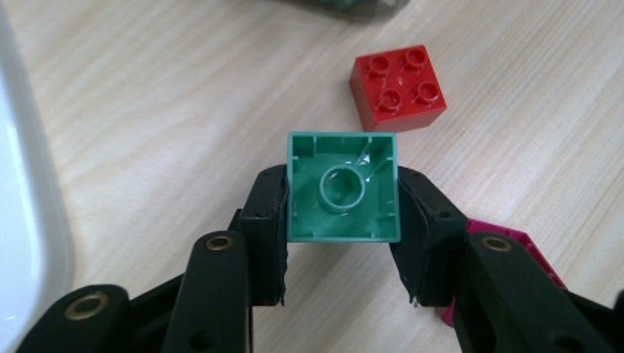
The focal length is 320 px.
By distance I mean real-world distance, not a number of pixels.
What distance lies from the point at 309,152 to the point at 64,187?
11.4 cm

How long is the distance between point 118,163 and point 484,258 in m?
0.15

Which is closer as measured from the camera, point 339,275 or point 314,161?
point 314,161

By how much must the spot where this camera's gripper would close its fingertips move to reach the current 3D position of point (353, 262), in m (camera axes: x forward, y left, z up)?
(0.022, -0.008, -0.029)

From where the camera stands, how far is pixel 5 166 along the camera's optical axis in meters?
0.13

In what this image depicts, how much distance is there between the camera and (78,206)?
13.7 centimetres

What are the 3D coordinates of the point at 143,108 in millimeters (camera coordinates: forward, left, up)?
(149, 79, 32)

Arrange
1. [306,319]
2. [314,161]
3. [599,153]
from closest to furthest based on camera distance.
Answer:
[314,161] → [306,319] → [599,153]

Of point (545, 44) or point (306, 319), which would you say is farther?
point (545, 44)

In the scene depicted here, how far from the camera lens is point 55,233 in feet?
0.42

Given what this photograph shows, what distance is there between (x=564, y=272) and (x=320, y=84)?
0.14 m

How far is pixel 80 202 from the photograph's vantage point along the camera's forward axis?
0.452 ft

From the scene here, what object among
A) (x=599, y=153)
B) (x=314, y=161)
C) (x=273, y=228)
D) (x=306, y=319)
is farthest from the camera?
(x=599, y=153)

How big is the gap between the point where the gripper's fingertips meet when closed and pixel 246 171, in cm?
5.0

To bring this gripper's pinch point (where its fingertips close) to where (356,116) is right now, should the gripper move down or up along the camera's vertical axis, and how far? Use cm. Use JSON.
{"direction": "up", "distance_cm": 3.6}

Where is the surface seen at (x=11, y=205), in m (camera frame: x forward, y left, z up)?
(0.127, 0.120, -0.011)

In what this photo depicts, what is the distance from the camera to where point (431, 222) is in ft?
0.24

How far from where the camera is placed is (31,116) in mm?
143

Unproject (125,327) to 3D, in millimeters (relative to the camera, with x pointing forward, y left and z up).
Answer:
(56, 33, -27)

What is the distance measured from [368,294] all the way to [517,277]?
81 mm

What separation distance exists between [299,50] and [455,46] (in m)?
0.08

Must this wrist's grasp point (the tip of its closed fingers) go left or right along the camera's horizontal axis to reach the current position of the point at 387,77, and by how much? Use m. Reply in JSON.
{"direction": "right", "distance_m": 0.023}

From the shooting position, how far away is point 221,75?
6.05 inches

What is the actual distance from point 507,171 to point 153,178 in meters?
0.16

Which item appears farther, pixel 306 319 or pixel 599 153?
pixel 599 153

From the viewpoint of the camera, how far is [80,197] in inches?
5.44

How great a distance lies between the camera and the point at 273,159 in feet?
0.48
